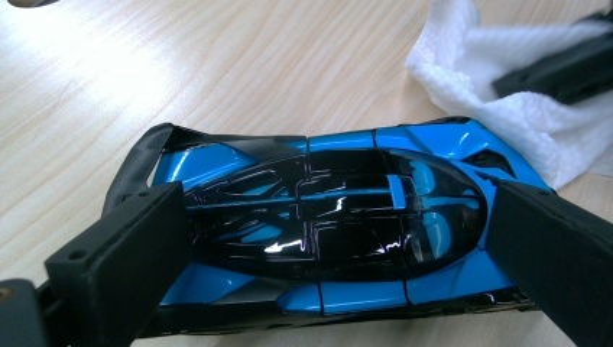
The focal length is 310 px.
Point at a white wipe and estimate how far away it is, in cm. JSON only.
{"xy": [463, 54], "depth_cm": 13.2}
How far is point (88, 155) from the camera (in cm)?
14.7
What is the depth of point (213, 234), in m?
0.09
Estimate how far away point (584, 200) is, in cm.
12.6
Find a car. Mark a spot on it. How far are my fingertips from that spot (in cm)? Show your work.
Where the fingertips would meet: pixel (333, 194), depth ≈ 11.4 cm
Car: pixel (339, 219), depth ≈ 9.2 cm
Forward = object depth - fingertip depth = 9.2 - 11.4 = -2.2 cm
Right of the fingertips ≈ 0.0 cm
Down from the fingertips ≈ 0.6 cm
Distance = √(forward² + right² + down²) = √((-2.2)² + 0.0² + 0.6²) = 2.3 cm
